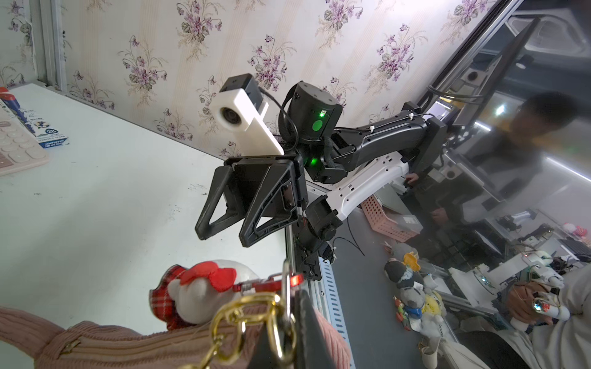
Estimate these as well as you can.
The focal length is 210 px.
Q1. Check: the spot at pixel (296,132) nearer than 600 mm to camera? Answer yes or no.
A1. yes

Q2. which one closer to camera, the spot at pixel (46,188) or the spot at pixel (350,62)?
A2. I'd say the spot at pixel (46,188).

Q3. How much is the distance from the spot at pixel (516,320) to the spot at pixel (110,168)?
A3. approx 1341 mm

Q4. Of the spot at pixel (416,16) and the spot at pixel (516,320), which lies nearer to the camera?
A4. The spot at pixel (416,16) is nearer.

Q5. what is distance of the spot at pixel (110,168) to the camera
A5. That's 458 mm.

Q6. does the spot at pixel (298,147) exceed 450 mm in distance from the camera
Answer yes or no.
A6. no

